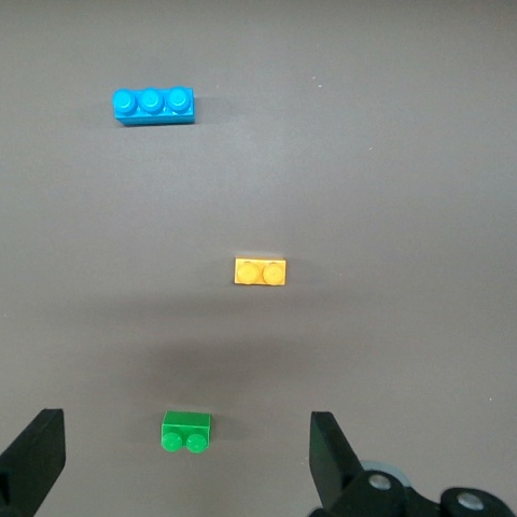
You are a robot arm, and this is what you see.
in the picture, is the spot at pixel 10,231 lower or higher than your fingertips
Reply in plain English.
The spot at pixel 10,231 is higher in the picture.

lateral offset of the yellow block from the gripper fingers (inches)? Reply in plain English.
I need to move sideways to line up with the yellow block, and the move is 2.1 inches to the right.

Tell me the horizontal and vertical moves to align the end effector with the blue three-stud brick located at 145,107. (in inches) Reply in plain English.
Aligning the claw with the blue three-stud brick located at 145,107 in the gripper frame takes 2.8 inches to the left and 8.5 inches up.

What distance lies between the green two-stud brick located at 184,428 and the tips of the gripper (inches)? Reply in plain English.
The green two-stud brick located at 184,428 lies roughly 16.3 inches from the fingertips.

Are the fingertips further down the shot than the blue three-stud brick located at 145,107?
Yes.

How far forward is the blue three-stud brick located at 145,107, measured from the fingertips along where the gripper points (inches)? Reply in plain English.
The forward offset of the blue three-stud brick located at 145,107 from the gripper's fingertips along the gripper's axis is 13.4 inches.

